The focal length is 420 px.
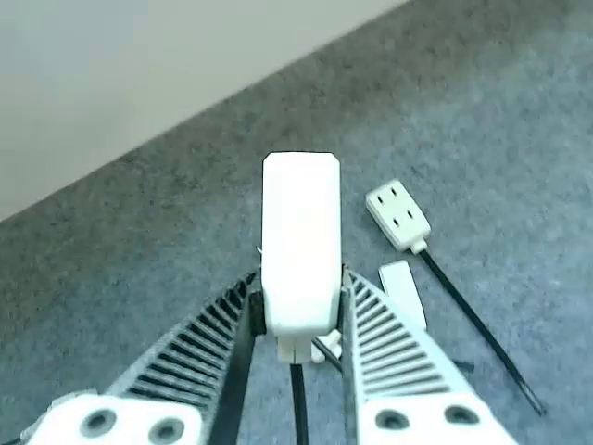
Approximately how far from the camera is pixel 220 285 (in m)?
0.345

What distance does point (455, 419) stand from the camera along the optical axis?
0.249 feet

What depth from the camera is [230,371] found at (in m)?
0.092

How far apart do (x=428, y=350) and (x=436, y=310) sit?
226 millimetres

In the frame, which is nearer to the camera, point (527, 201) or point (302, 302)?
point (302, 302)

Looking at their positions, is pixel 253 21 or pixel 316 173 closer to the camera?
pixel 316 173

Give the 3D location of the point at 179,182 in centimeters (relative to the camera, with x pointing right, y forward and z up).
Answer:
(-10.7, 38.5, 3.7)

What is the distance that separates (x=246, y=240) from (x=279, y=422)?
0.463 ft

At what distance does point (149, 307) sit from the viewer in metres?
0.352

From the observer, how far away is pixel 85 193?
40.4 centimetres

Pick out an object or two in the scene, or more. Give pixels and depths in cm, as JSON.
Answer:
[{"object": "outlet socket", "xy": [397, 215], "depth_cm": 31.1}, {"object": "white plug", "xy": [302, 243], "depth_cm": 11.5}]

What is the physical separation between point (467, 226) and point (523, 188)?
51 mm

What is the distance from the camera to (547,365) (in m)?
0.277

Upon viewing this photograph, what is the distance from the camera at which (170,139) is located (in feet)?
1.322

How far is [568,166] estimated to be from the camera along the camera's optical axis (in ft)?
1.031

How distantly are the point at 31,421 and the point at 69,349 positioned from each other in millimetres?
64

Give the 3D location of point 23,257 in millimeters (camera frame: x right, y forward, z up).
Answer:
(-257, 396, -32)
